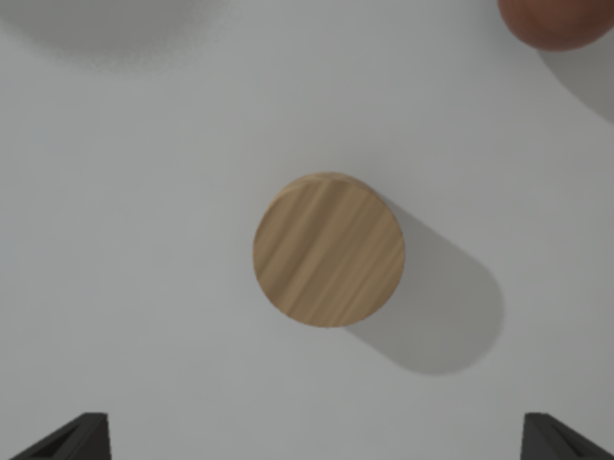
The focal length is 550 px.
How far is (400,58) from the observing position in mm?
191

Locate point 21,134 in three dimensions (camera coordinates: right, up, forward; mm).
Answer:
(-99, 33, 198)

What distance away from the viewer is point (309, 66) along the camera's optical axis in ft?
0.630

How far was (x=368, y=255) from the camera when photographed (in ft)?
0.585

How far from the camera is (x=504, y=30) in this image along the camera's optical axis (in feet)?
0.618

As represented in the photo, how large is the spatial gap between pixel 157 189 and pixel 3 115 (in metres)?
0.057

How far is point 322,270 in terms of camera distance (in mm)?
180

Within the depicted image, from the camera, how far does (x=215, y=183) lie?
0.659ft

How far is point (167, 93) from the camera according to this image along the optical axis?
195mm

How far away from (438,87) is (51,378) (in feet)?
0.602

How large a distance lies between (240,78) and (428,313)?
0.110 m

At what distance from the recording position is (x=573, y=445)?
0.309 ft

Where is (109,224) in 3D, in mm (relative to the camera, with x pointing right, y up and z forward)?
(-72, 2, 204)
